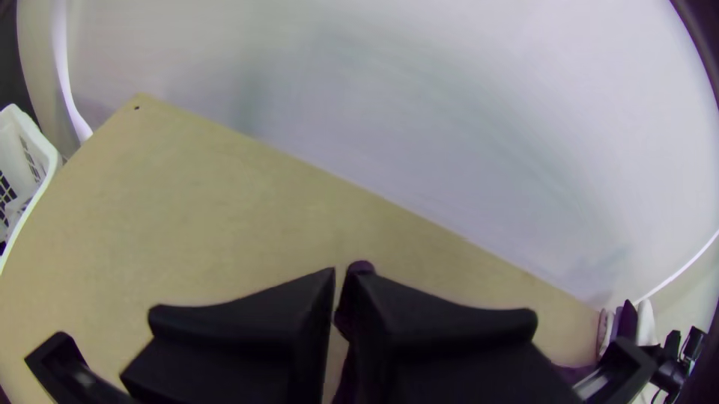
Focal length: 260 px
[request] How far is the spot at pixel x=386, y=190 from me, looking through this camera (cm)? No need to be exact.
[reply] I'd say 37 centimetres.
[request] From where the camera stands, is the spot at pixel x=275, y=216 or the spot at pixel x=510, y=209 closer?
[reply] The spot at pixel x=275, y=216, I think.
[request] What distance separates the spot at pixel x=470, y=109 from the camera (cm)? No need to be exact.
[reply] Around 25 centimetres.
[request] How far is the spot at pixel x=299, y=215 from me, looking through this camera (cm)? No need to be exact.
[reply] It's roughly 23 centimetres from the lens.
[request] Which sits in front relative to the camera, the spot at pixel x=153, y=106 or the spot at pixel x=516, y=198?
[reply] Looks like the spot at pixel x=153, y=106.
